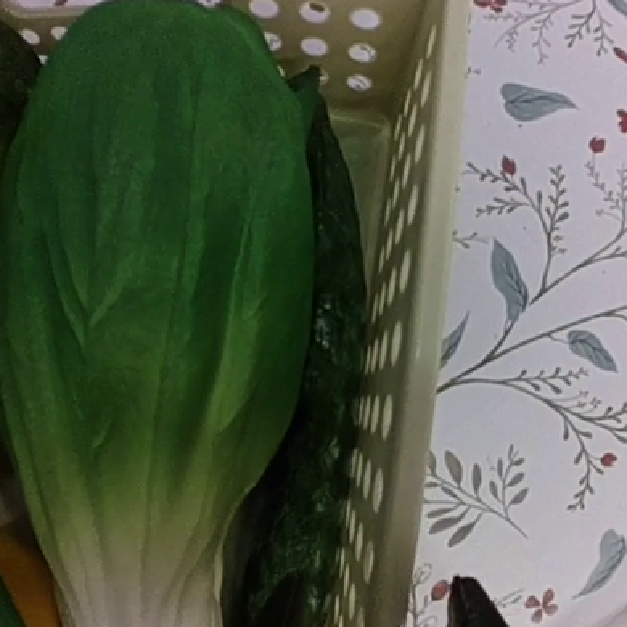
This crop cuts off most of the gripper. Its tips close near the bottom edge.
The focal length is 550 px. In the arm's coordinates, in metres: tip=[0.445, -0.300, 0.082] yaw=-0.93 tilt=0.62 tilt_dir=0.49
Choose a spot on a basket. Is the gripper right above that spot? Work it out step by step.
Basket: pixel (370, 12)
Spot straight below the gripper: (379, 599)
Offset right in the picture ~ 0.000 m
Offset up in the picture ~ 0.141 m
Picture right, in the arm's axes = (cos(yaw), sin(yaw)) = (cos(-0.93), sin(-0.93)) = (0.598, -0.802)
Picture up, in the arm's axes = (-sin(yaw), cos(yaw)) = (0.802, 0.598)
Move = offset right * picture right + offset up * picture up = 0.000 * (0.598, -0.802) + 0.141 * (0.802, 0.598) = (0.113, 0.084) m
Goal = tip + move = (0.445, -0.300) + (0.113, 0.084) = (0.558, -0.216) m
Length of the move = sqrt(0.113**2 + 0.084**2) = 0.141 m
Lined up (within 0.02 m)? 0.141 >= 0.02, so no
